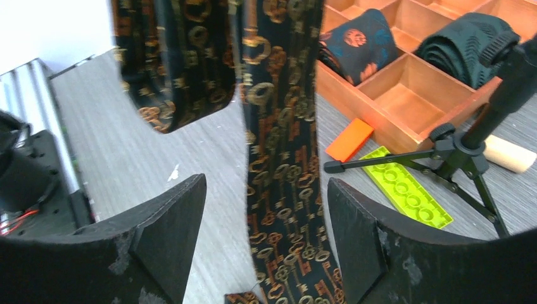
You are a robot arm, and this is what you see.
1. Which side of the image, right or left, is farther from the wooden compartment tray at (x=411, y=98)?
left
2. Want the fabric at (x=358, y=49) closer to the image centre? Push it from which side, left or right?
right
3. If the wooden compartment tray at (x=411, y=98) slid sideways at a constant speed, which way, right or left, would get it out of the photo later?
left
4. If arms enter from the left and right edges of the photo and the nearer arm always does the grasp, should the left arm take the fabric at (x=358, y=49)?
no
